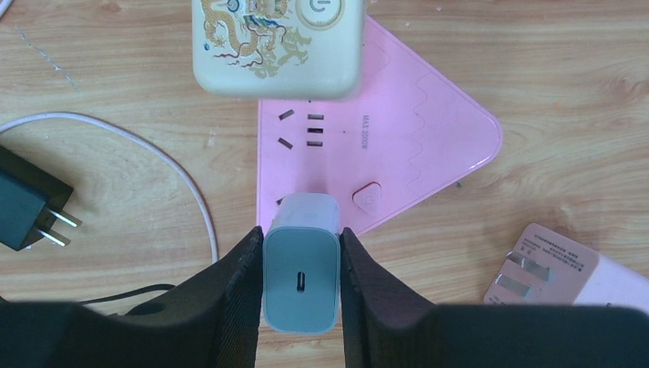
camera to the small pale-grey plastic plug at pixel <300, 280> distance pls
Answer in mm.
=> 131
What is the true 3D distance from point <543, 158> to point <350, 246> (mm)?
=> 172
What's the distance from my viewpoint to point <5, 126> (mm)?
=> 203
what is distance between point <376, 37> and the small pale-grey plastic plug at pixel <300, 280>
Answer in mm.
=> 115
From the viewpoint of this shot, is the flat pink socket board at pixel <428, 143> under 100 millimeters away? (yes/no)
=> No.
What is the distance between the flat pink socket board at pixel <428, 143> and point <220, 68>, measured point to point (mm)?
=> 105
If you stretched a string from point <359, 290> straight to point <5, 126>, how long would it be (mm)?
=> 217
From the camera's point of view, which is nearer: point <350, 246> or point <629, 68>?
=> point <350, 246>
